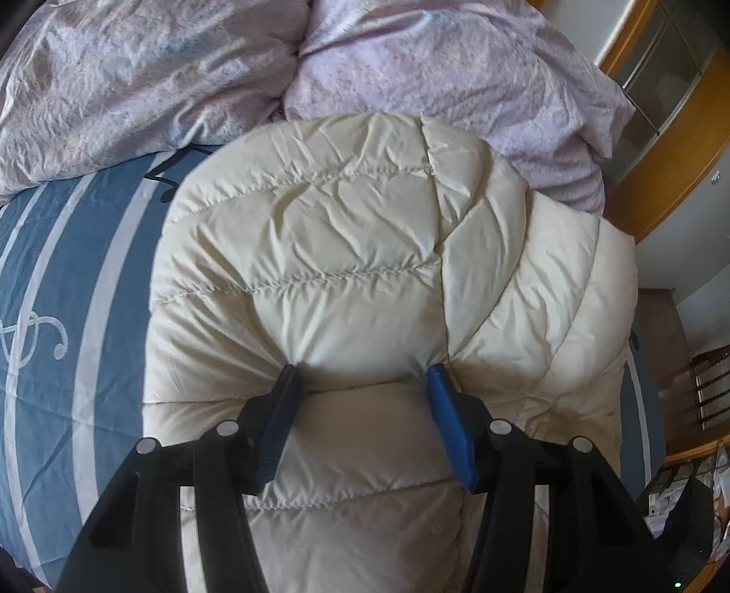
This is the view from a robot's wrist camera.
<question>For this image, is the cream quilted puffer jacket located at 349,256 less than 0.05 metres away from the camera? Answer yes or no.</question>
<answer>no</answer>
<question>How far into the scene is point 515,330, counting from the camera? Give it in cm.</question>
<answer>The depth of point 515,330 is 11.1 centimetres.</answer>
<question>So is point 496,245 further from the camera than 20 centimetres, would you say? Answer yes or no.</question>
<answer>no</answer>
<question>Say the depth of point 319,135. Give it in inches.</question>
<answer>From the viewpoint of this photo, point 319,135 is 4.7 inches away.</answer>
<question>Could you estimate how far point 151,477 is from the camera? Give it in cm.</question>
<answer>The depth of point 151,477 is 4.8 centimetres.</answer>
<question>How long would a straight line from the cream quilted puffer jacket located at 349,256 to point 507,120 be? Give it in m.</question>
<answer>The cream quilted puffer jacket located at 349,256 and point 507,120 are 0.339 metres apart.</answer>
